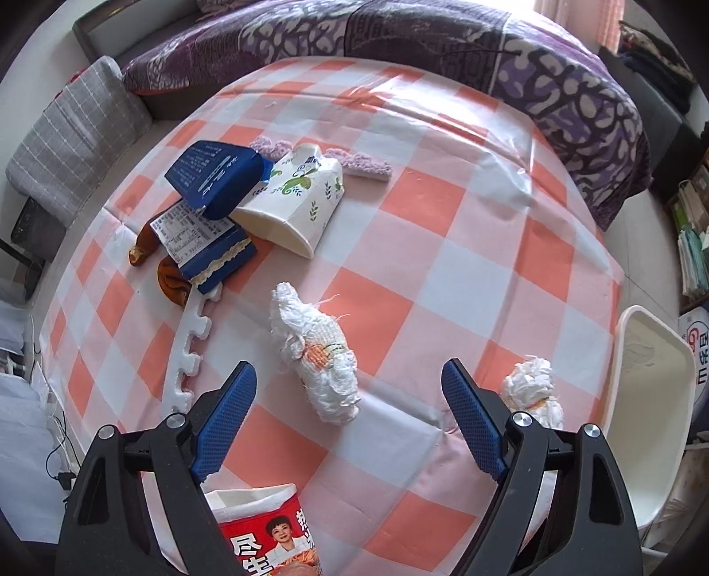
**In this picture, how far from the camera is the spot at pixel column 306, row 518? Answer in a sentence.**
The depth of the spot at pixel column 306, row 518 is 13.2 centimetres.

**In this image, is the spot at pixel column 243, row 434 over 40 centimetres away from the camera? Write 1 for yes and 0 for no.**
0

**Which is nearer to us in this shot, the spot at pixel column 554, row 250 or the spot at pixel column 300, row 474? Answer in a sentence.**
Of the two, the spot at pixel column 554, row 250 and the spot at pixel column 300, row 474, the one nearest the camera is the spot at pixel column 300, row 474.

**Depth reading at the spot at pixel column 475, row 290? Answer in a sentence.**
The z-distance from the camera to the spot at pixel column 475, row 290 is 17.5 centimetres.

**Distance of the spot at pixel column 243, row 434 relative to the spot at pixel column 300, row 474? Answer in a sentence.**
A string stretched from the spot at pixel column 300, row 474 to the spot at pixel column 243, row 434 would measure 4.6 centimetres.

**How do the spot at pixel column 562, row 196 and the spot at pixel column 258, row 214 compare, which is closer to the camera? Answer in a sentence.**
Comparing how far the spot at pixel column 562, row 196 and the spot at pixel column 258, row 214 are from the camera, the nearer is the spot at pixel column 258, row 214.

